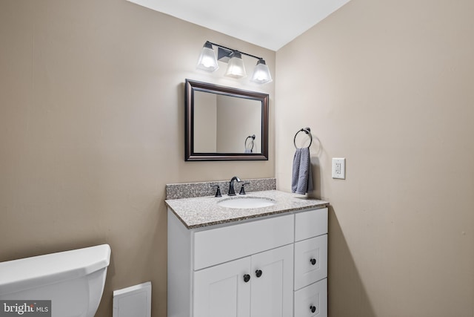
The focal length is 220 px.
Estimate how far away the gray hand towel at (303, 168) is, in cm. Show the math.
Endpoints: (302, 147), (302, 194)
True span ~ 32.3 cm
Apparent span = 194 - 147 = 47 px
Depth = focal length * true span / apparent span = 220 * 32.3 / 47 = 151.2 cm
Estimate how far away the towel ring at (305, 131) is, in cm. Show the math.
Endpoints: (308, 127), (308, 148)
True span ~ 15.4 cm
Apparent span = 148 - 127 = 21 px
Depth = focal length * true span / apparent span = 220 * 15.4 / 21 = 161.3 cm
